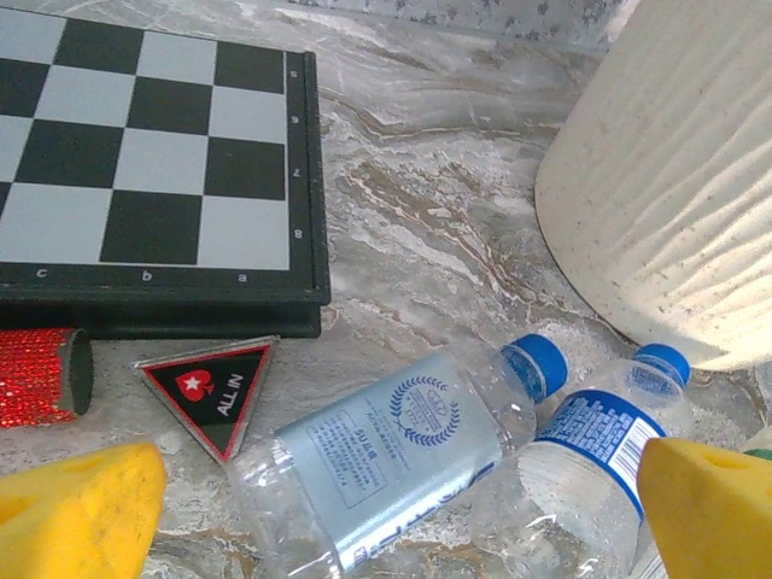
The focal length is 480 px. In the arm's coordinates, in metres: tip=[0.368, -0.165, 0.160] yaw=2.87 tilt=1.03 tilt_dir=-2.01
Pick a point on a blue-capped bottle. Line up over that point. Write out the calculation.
Blue-capped bottle: at (386, 458)
Going straight down, the gripper lands at: (331, 518)
Gap right in the picture ~ 0.019 m
Gap up in the picture ~ 0.020 m
Picture right, in the arm's axes = (cos(yaw), sin(yaw)) = (cos(2.87), sin(2.87)) = (-0.963, 0.268)
Picture up, in the arm's axes = (-sin(yaw), cos(yaw)) = (-0.268, -0.963)
Move = gap right * picture right + gap up * picture up = 0.019 * (-0.963, 0.268) + 0.020 * (-0.268, -0.963) = (-0.024, -0.014) m
New position = tip + move = (0.368, -0.165) + (-0.024, -0.014) = (0.344, -0.179) m
Distance to move = sqrt((-0.024)**2 + (-0.014)**2) = 0.028 m
Lined up before moving (within 0.02 m)? 0.028 >= 0.02, so no
